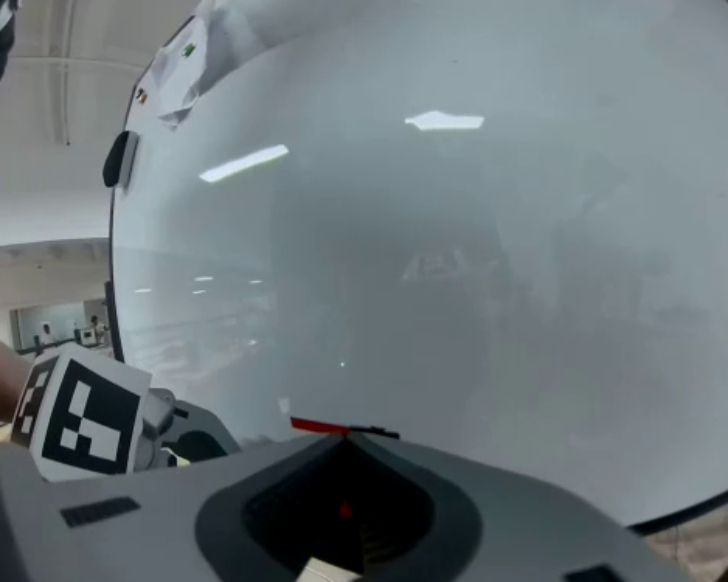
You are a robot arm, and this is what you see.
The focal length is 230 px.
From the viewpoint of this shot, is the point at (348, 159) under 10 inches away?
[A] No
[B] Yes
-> B
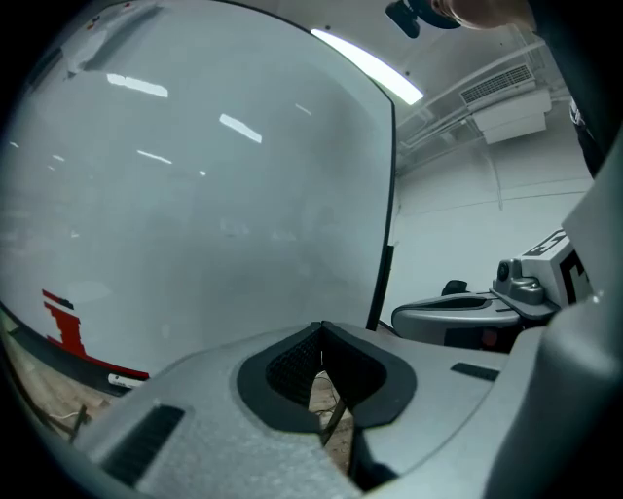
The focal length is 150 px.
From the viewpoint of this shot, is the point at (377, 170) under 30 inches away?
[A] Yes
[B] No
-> A
